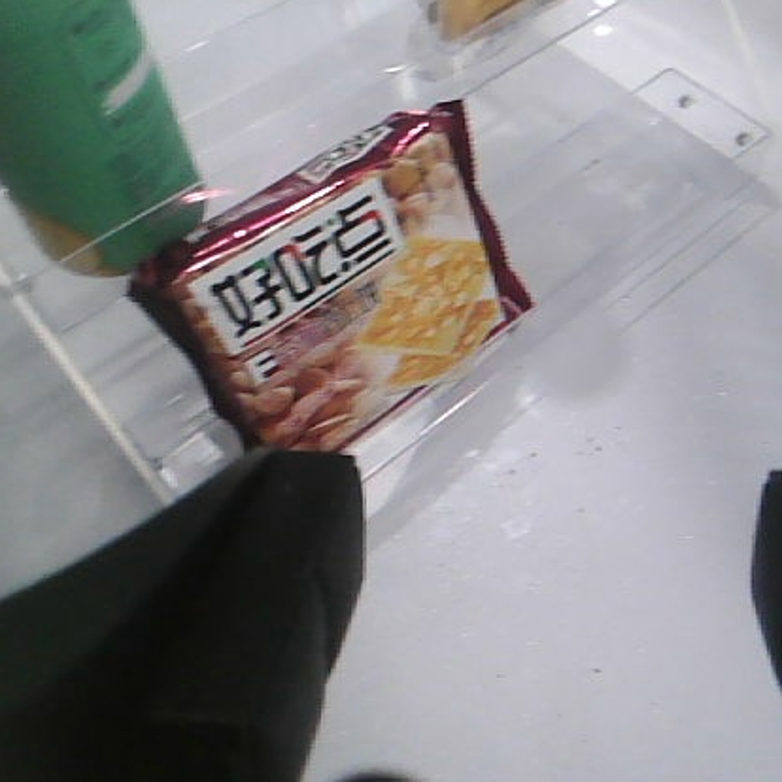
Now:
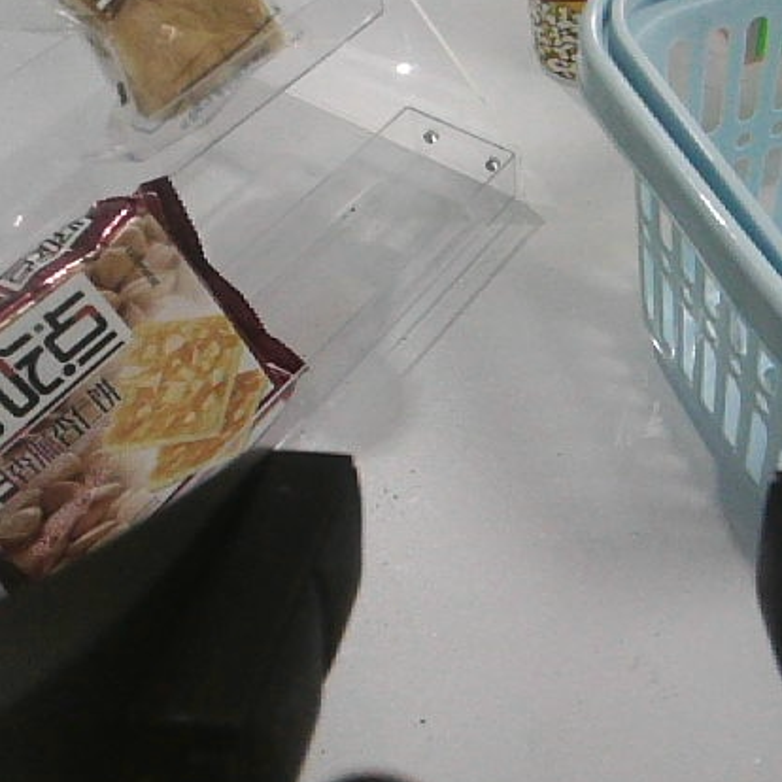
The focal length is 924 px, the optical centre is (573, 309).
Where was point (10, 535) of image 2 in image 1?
[265, 408]
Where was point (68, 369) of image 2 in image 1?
[345, 266]
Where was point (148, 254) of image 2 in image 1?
[433, 170]
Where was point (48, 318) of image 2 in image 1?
[339, 214]
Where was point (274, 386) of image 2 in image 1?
[505, 319]
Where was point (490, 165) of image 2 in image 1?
[740, 139]
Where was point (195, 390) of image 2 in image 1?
[441, 307]
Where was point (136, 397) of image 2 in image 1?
[393, 304]
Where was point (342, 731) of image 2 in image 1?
[523, 658]
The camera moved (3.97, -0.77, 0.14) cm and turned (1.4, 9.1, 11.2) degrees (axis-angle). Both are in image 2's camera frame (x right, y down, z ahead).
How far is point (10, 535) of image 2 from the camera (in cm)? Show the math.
In image 1: (265, 408)
Lens distortion: small
With the camera's turn undone = (265, 408) rotated by (-1.4, -9.1, -11.2) degrees = (121, 515)
Disparity in x = 121 - 10 = 111 px
Pixels from centre = 121 - 573 = -452 px
Depth = (focal length · move right - pixels from centre · move ahead) / disparity = (924 · 3.97 - (-452) · 0.14) / 111 = (3668.28 - (-63.28)) / 111 = 3731.56 / 111 = 33.6 cm
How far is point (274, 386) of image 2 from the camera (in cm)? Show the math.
In image 1: (505, 319)
Lens distortion: small
With the camera's turn undone = (505, 319) rotated by (-1.4, -9.1, -11.2) degrees = (361, 370)
Disparity in x = 361 - 274 = 87 px
Pixels from centre = 361 - 573 = -212 px
Depth = (focal length · move right - pixels from centre · move ahead) / disparity = (924 · 3.97 - (-212) · 0.14) / 87 = (3668.28 - (-29.68)) / 87 = 3697.96 / 87 = 42.5 cm
